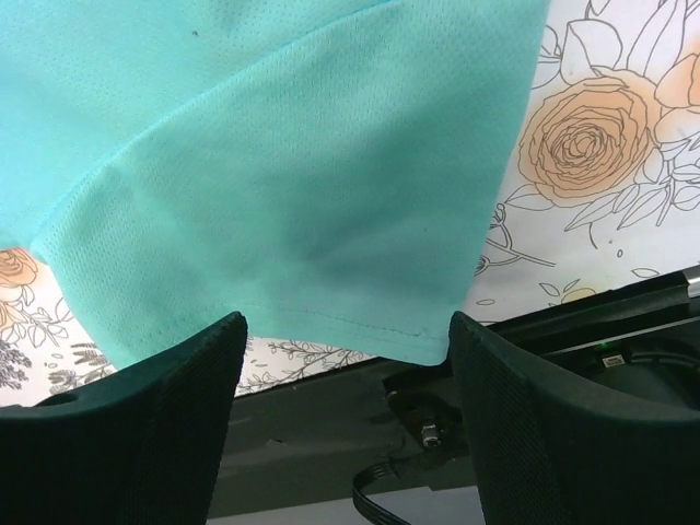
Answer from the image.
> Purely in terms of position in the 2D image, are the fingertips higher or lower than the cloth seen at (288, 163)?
Lower.
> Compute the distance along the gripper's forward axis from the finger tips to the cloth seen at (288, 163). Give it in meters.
0.026 m.
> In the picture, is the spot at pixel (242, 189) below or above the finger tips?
Above.
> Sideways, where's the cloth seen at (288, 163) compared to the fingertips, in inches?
0.7 in left.
